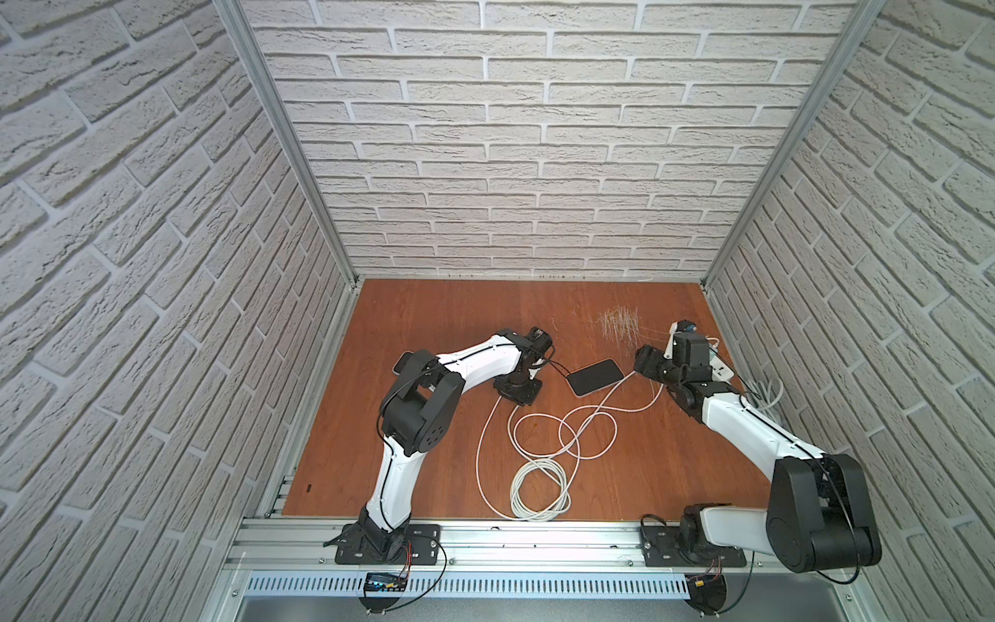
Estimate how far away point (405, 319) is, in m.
1.128
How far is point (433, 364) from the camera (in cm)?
56.9
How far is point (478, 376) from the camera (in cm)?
62.6
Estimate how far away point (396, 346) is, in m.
1.064
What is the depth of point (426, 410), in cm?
53.3
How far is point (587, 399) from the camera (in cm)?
96.6
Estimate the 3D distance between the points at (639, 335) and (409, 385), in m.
0.755
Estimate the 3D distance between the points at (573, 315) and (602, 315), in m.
0.087
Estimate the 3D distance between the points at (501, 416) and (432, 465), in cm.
19.5
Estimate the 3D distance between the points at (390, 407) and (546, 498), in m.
0.450
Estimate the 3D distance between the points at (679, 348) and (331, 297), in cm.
98.9
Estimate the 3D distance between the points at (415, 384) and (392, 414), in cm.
5.8
